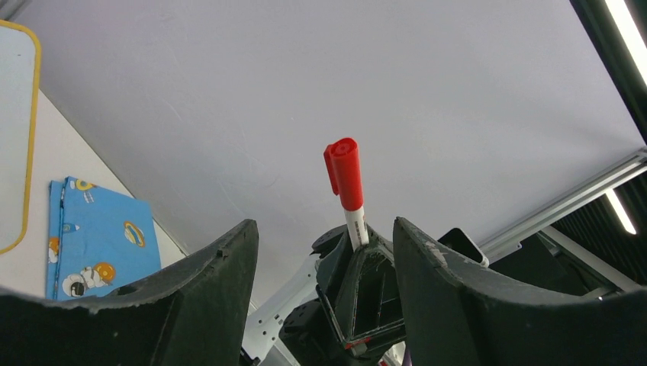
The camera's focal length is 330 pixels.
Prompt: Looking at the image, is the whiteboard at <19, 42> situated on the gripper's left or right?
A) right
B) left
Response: B

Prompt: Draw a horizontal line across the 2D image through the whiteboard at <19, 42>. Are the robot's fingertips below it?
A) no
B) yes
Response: B

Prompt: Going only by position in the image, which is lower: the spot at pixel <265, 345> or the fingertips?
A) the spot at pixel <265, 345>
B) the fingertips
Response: A

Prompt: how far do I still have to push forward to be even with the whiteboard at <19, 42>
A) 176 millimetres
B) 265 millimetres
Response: B

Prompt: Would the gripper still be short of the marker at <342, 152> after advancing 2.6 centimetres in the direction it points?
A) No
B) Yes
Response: A

